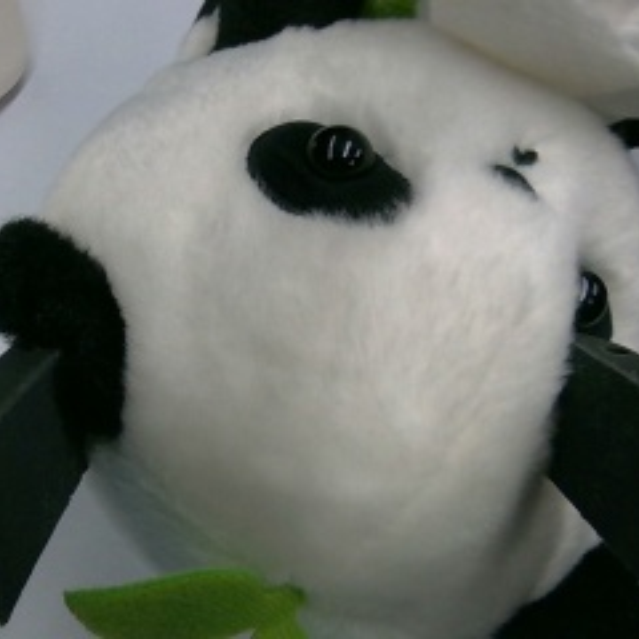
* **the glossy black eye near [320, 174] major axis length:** 0.9 inches
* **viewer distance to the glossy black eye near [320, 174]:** 3.2 inches
